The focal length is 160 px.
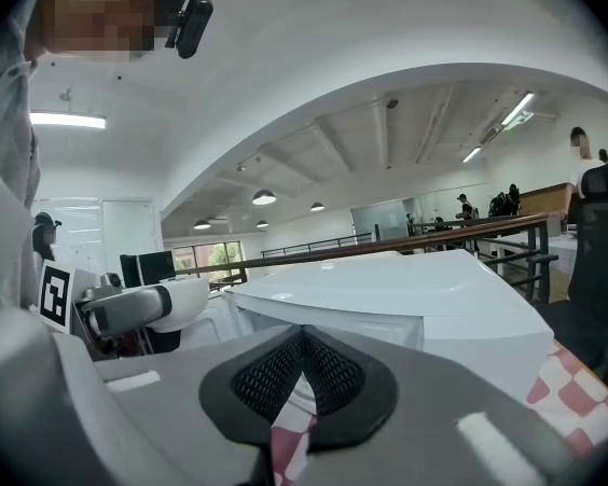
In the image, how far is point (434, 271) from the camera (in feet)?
0.67

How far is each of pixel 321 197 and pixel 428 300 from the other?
23.581ft

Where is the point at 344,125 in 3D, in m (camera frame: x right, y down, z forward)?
(1.035, -3.000, 3.556)

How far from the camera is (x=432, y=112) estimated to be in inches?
102.22

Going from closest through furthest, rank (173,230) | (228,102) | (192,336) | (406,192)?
(192,336), (228,102), (173,230), (406,192)

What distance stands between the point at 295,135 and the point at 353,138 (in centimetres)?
176.0

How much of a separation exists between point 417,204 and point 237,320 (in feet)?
24.05

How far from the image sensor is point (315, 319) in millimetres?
188

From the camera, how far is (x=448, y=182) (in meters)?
4.80

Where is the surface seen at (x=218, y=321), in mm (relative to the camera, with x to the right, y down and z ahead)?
(-177, 164, 296)

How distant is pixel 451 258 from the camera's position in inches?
9.51

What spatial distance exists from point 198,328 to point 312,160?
5.57 metres

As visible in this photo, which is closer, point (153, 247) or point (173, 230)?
point (153, 247)

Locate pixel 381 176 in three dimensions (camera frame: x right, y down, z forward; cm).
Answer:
(309.0, -267.5, 589.3)

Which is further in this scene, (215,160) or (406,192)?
(406,192)

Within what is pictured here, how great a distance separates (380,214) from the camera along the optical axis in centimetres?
643.2

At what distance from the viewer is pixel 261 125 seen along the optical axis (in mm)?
1292

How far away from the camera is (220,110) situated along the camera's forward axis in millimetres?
1561

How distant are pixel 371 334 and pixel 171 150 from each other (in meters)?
3.69

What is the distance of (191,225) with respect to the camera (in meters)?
5.23

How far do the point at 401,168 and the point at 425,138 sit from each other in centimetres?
190.6

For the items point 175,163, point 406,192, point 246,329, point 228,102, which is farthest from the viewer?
point 406,192

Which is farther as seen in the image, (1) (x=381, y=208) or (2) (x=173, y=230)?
(1) (x=381, y=208)
